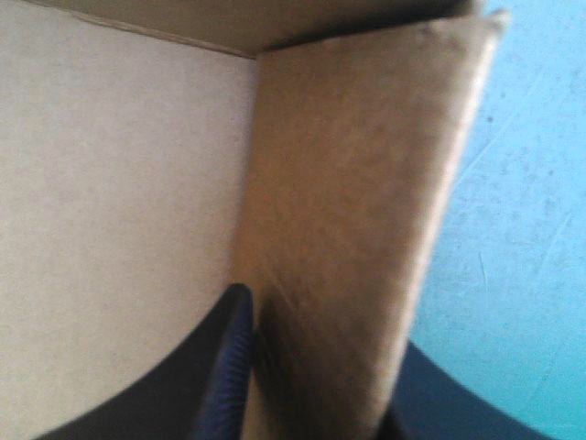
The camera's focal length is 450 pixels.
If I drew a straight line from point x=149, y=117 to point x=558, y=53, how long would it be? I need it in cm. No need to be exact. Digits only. 15
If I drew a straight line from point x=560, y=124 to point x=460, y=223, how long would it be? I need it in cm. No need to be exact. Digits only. 5
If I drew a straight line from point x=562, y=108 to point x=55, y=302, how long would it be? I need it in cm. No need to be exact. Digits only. 20
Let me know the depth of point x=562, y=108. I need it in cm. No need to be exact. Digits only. 17
